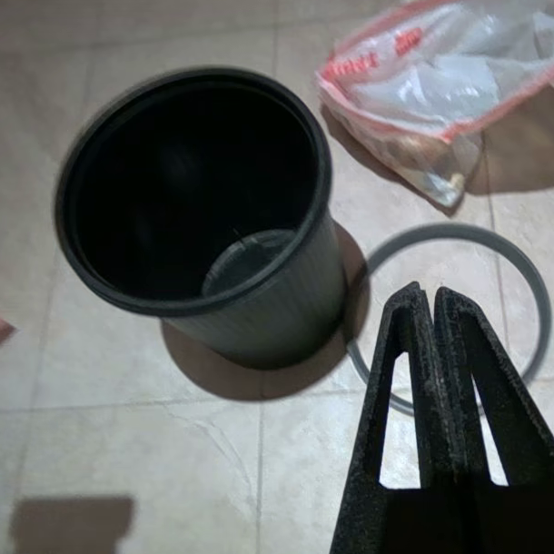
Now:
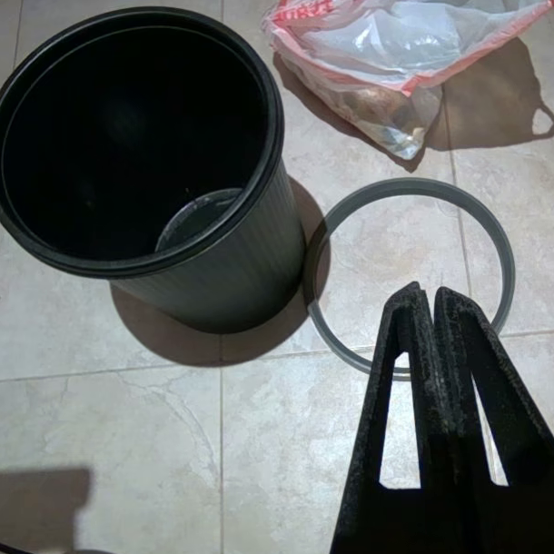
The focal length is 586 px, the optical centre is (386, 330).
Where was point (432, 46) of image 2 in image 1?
[472, 96]
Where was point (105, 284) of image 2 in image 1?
[156, 320]
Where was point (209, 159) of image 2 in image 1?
[258, 203]
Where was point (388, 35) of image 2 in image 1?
[429, 87]
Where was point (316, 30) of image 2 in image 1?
[362, 83]
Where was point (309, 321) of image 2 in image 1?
[348, 360]
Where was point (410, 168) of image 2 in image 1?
[450, 214]
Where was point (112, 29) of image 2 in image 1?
[176, 86]
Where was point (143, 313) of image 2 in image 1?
[190, 349]
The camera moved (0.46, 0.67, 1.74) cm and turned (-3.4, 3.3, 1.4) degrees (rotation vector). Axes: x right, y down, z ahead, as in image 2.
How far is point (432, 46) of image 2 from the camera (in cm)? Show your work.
Same point in image 1: (472, 96)
Lens distortion: small
Corrected for the turn = (472, 96) rotated by (3.4, -3.3, -1.4) degrees = (433, 55)
Shift in y = 55 - 46 = 9 px, too small to triangulate
Depth: about 65.6 cm
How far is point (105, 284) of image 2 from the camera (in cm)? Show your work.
Same point in image 1: (156, 320)
Lens distortion: small
Corrected for the turn = (156, 320) rotated by (3.4, -3.3, -1.4) degrees = (115, 291)
Shift in x = 115 - 105 = 10 px
Pixels from centre = 115 - 386 = -271 px
Depth = (focal length * move right - pixels from centre * move ahead) / shift = (586 * 0.46 - (-271) * 1.74) / 10 = (269.56 - (-471.54)) / 10 = 741.1 / 10 = 74.1 cm
